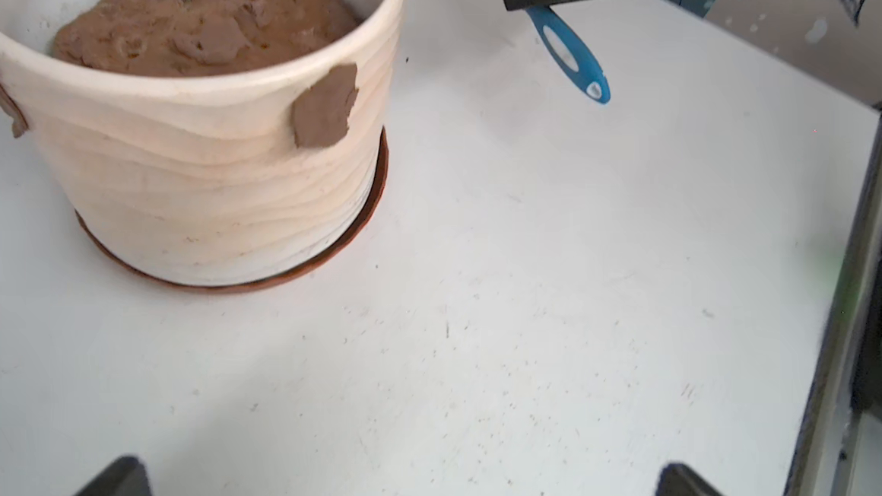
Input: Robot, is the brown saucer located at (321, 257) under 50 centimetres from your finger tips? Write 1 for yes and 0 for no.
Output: 1
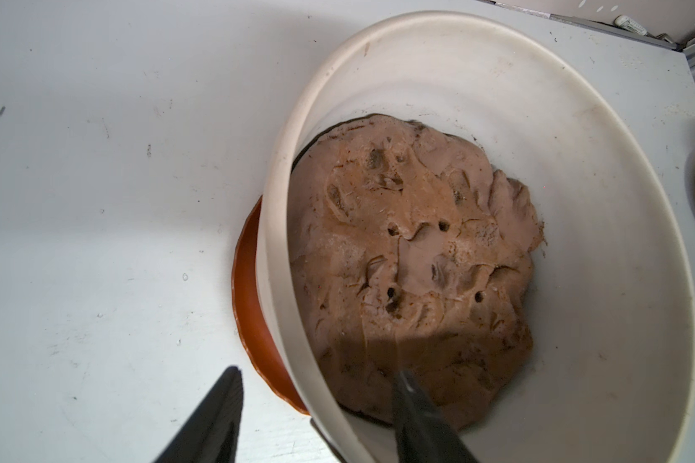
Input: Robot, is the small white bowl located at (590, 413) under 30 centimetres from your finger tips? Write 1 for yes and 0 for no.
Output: 1
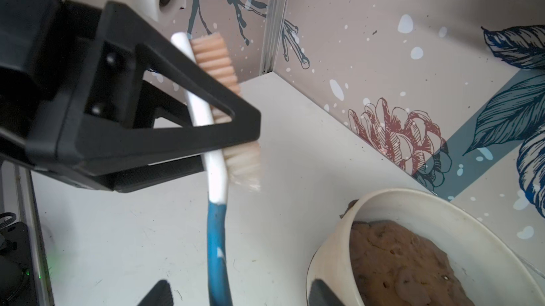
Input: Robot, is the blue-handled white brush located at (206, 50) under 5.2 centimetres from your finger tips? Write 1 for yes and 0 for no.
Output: 0
